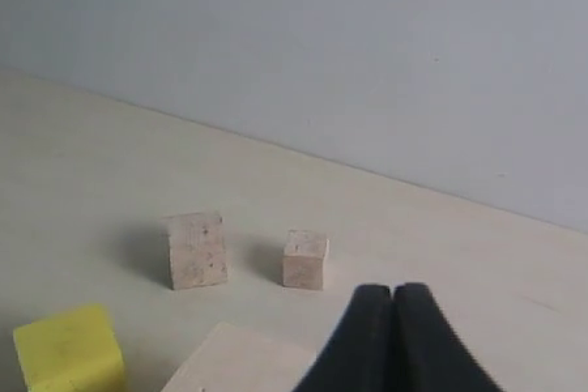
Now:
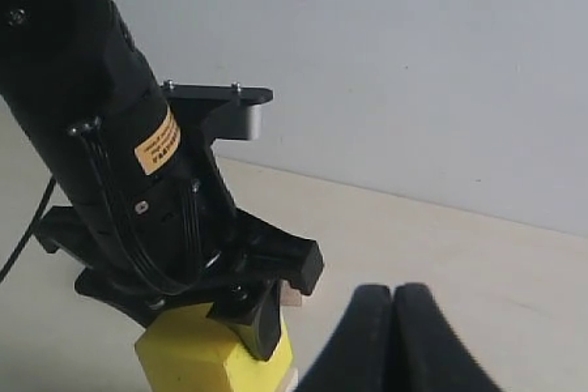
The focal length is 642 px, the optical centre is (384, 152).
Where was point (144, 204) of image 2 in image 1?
moved
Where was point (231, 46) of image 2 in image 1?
[253, 29]
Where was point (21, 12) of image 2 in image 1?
moved
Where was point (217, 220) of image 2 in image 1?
moved
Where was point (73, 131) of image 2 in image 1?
moved
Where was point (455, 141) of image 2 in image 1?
[471, 132]
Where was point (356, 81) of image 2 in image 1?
[375, 69]
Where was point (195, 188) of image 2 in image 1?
moved
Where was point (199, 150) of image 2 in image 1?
moved
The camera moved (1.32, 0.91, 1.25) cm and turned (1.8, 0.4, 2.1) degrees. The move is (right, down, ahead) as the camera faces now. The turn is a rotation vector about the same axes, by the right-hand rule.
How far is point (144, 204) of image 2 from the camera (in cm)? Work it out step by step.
Match in image 1: it moved, so can't triangulate
Depth ≈ 29.5 cm
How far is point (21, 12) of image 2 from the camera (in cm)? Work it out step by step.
Match in image 1: it moved, so can't triangulate
Depth ≈ 23.3 cm
